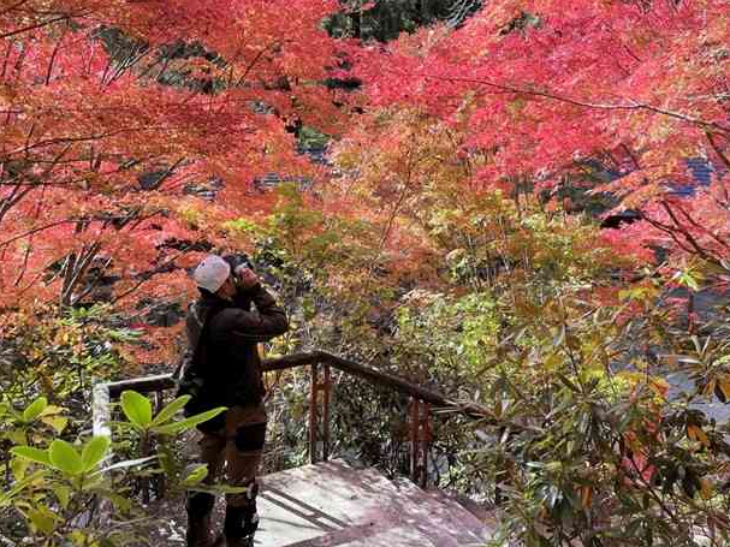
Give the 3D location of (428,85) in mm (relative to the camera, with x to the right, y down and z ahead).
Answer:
(678, -1986, 6347)

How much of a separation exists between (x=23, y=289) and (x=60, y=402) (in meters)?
1.49

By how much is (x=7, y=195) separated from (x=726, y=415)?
33.2 feet

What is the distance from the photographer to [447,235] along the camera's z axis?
27.8ft

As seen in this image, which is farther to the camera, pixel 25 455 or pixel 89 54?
pixel 89 54

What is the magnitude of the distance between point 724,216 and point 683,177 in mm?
1365

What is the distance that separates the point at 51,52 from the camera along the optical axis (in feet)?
19.0

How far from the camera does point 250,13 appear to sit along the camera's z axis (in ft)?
21.6

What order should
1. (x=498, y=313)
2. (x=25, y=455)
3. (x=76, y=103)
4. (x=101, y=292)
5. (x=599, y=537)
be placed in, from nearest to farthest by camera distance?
(x=25, y=455) → (x=599, y=537) → (x=76, y=103) → (x=498, y=313) → (x=101, y=292)

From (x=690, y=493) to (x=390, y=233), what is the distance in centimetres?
619

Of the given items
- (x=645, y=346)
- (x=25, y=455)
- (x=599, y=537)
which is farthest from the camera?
(x=645, y=346)

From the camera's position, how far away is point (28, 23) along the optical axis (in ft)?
12.4

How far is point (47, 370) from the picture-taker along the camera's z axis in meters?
4.08

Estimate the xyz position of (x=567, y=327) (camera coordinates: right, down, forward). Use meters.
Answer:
(0.69, 0.18, 2.07)

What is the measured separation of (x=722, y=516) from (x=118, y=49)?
776 centimetres

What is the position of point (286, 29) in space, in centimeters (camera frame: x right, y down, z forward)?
(-89, -281, 695)

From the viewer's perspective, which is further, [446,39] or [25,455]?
[446,39]

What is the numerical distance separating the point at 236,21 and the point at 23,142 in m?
2.82

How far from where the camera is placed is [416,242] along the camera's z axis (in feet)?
26.9

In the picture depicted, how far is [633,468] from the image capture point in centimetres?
209

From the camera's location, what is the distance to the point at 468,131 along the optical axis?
7.19 meters

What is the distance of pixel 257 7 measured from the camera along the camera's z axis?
662cm

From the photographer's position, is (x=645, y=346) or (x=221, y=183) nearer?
(x=645, y=346)
